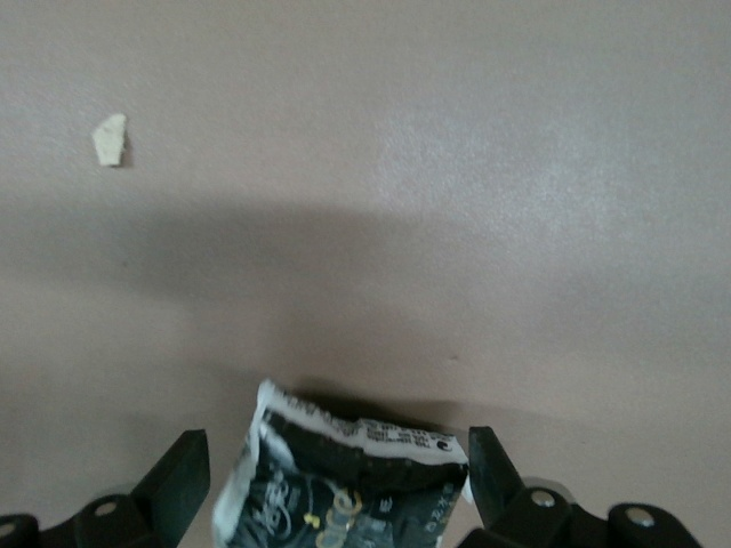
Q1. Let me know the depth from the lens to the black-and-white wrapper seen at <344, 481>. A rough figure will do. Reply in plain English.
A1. Looks like 132 millimeters.

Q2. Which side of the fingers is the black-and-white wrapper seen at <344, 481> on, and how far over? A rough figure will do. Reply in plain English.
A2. That's 3 millimeters to the right.

